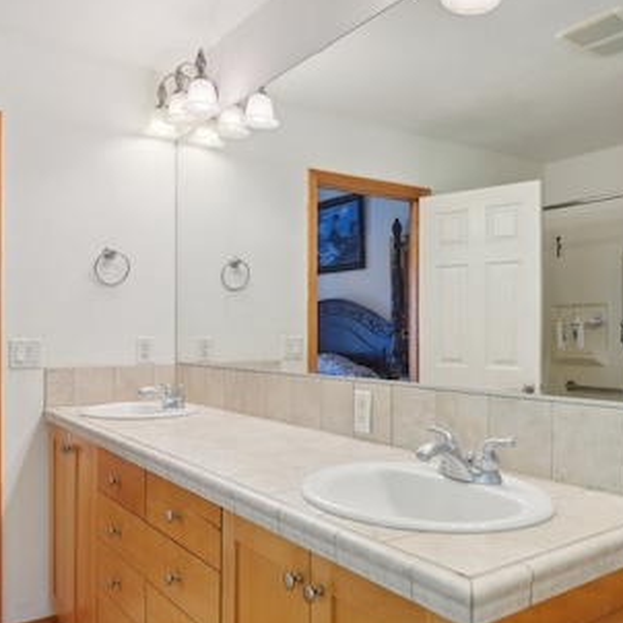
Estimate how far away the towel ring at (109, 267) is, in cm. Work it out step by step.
Endpoints: (110, 246), (110, 287)
True size ≈ 16.9 cm
Apparent size = 287 − 246 = 41 px
Focal length ≈ 650 px
Depth = focal length × true size ÷ apparent size = 650 × 16.9 ÷ 41 = 267.9 cm
